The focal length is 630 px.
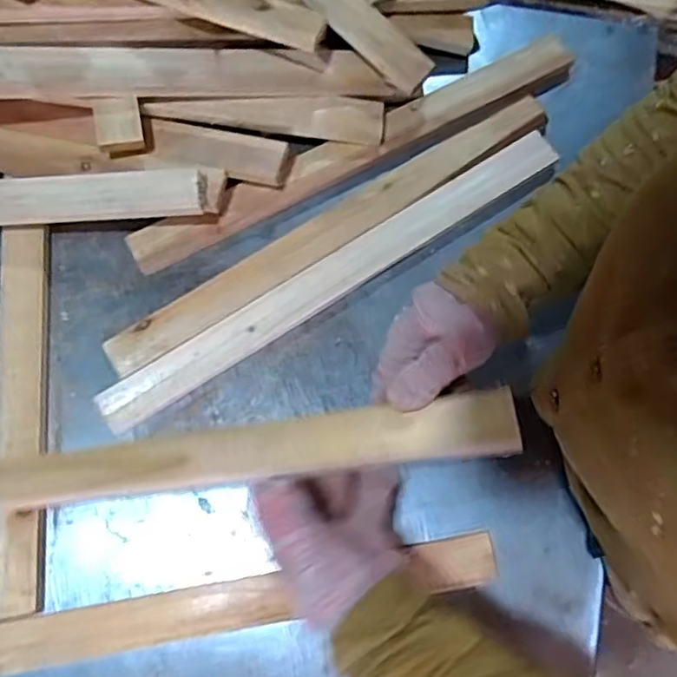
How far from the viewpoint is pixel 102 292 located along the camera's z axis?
0.604 metres

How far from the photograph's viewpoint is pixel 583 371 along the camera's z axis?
31.6 cm

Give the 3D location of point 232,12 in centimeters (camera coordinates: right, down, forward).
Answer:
(-9.3, -28.5, 55.4)

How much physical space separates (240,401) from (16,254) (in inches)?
10.10

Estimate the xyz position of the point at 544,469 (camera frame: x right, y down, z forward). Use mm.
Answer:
(183, 117, 563)

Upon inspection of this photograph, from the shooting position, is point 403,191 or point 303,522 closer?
point 303,522

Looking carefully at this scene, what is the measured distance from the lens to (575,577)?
1.772ft

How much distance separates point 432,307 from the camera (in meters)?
0.435

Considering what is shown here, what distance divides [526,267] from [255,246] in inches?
11.02

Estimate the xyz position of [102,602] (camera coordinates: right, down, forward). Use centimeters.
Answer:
(-19.7, 22.1, 52.9)

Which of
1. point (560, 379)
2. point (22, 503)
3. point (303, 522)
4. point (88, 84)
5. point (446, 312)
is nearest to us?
point (560, 379)

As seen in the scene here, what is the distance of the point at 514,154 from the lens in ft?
2.049

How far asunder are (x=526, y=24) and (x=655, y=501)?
1.973 ft

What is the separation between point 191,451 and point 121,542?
14.0 centimetres

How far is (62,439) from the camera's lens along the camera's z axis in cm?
55.8

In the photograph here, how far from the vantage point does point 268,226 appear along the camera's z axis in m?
0.619

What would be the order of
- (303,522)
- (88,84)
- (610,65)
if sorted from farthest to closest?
(610,65)
(88,84)
(303,522)

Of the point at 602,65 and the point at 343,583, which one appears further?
the point at 602,65

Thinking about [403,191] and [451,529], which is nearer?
[451,529]

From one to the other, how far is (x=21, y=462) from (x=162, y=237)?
0.770 ft

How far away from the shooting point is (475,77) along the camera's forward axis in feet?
2.146

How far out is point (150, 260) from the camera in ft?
1.969

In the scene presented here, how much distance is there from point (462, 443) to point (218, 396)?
0.247 m
